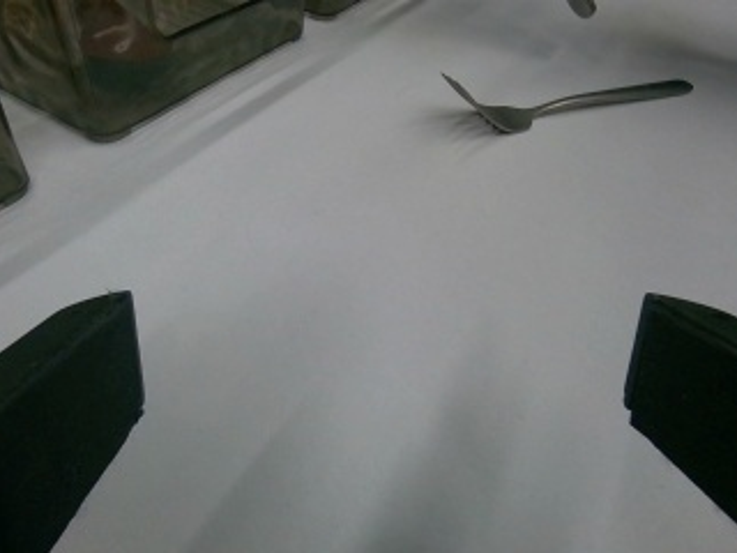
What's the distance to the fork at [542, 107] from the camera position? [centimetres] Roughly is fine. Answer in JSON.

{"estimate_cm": 27}

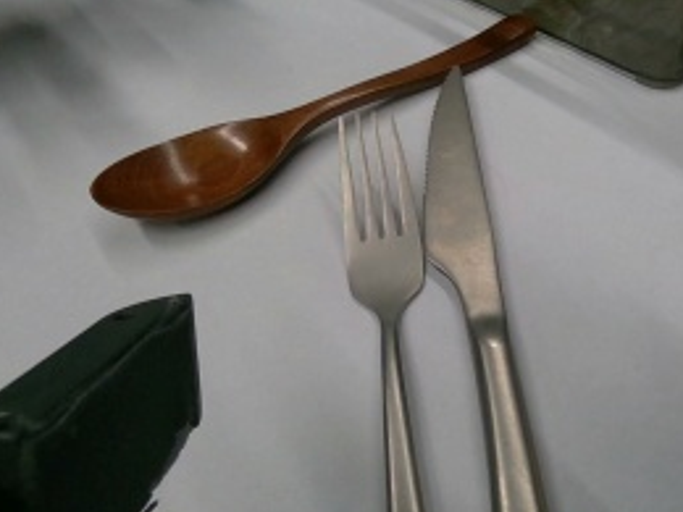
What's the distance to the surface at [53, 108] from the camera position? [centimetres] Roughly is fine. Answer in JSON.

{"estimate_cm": 28}

